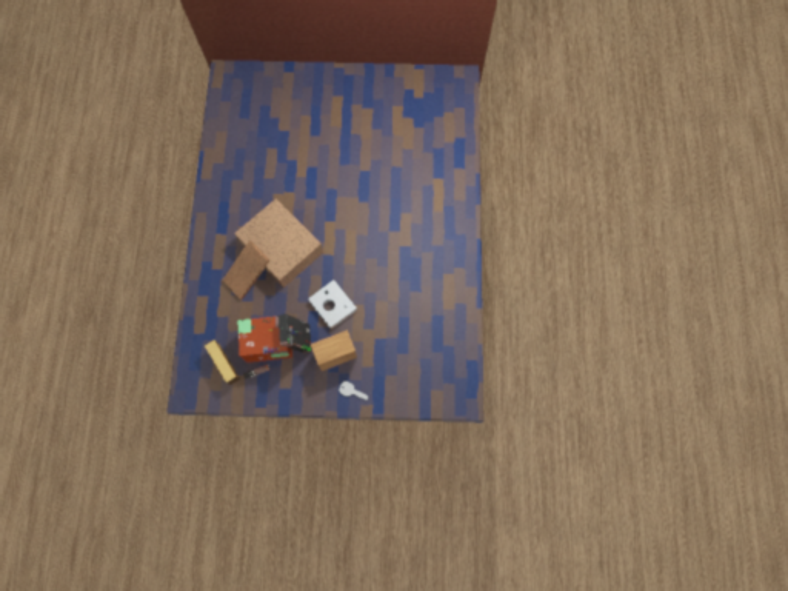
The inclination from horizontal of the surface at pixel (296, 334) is 70°.
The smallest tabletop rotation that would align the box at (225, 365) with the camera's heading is 33°.
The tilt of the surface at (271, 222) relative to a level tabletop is 0°.
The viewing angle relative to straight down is 17°.
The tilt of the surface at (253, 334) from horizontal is 0°.
